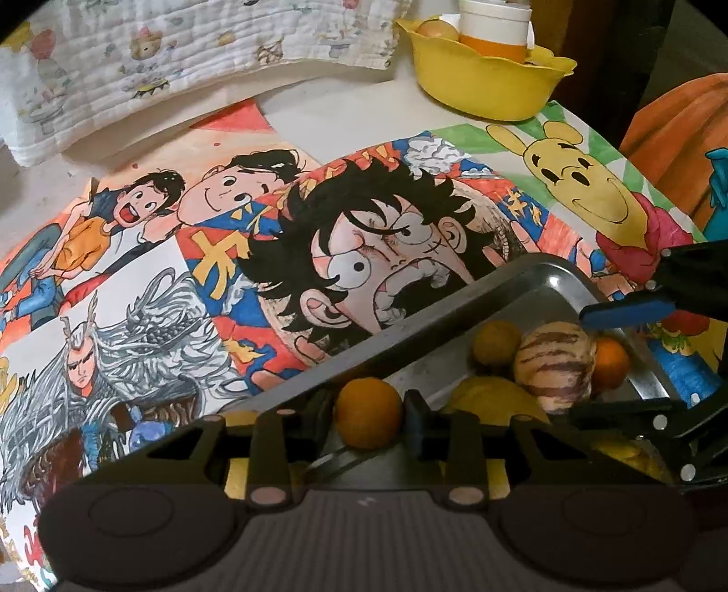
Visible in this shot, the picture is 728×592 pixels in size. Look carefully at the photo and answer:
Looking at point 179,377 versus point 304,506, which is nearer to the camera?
point 304,506

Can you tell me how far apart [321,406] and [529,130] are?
15.98 inches

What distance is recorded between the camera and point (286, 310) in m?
0.206

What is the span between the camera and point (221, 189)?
10.41 inches

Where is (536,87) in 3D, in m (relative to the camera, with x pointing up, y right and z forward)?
(0.248, 0.184, 0.270)

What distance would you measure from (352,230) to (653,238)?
1.063 ft

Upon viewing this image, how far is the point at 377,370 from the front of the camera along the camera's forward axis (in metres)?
0.181

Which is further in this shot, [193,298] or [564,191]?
[564,191]

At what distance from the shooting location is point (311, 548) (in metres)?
0.043

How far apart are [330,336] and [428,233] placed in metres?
0.105

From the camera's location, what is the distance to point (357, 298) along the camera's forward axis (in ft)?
0.693

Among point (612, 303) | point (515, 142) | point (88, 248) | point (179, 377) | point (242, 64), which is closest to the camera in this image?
point (612, 303)

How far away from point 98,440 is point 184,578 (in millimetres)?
183

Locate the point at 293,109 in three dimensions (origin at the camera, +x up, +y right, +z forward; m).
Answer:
(0.241, -0.087, 0.336)

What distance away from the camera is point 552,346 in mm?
151

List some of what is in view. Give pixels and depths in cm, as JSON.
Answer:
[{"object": "small round orange", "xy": [368, 413], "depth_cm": 14.7}]

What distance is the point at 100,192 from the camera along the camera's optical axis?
25.8cm

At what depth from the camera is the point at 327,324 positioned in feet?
0.665
